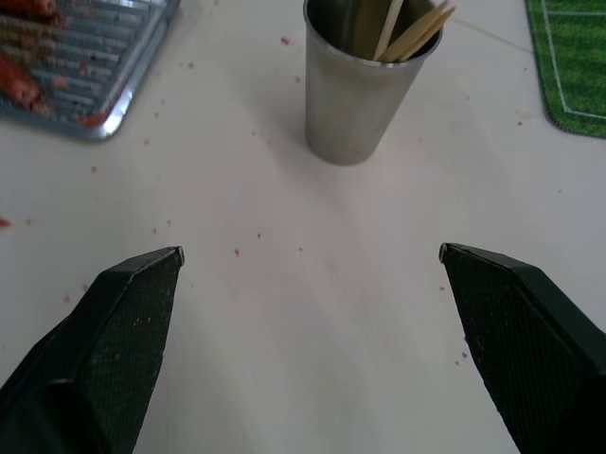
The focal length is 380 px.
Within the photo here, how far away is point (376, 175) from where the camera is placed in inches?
9.26

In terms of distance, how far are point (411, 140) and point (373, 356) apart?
0.461ft

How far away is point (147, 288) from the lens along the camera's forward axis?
7.9 cm

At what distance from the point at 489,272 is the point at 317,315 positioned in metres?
0.12

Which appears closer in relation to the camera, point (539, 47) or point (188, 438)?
point (188, 438)

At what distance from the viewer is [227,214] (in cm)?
21.9

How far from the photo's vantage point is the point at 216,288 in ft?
0.66

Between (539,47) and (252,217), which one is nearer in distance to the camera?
(252,217)

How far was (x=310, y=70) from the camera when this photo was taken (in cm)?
18.9

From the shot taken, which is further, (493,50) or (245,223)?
(493,50)

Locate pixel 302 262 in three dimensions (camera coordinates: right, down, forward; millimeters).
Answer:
(3, 20, 208)

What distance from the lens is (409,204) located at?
0.23 m

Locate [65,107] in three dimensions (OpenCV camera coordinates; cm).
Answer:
(-14.8, -7.6, 23.8)

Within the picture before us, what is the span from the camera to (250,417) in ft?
0.57

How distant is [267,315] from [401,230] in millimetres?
92

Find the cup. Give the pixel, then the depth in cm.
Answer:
[365, 90], 17.4 cm

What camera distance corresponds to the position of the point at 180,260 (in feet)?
0.34

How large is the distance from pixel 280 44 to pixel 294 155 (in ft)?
0.32
